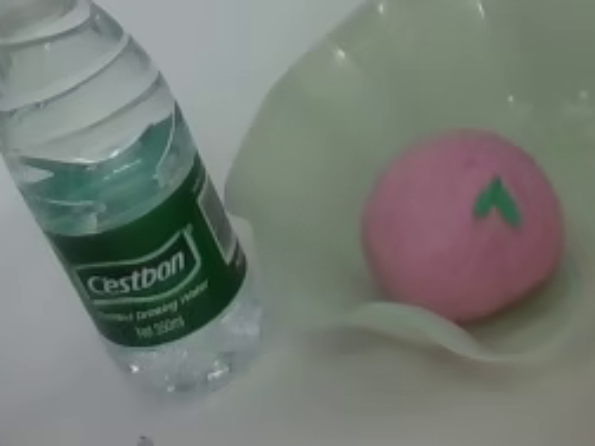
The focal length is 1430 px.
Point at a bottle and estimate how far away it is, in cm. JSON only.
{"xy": [93, 138], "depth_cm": 44.8}
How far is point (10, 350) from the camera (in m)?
0.559
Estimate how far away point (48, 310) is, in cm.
57.2
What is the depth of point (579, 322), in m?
0.474
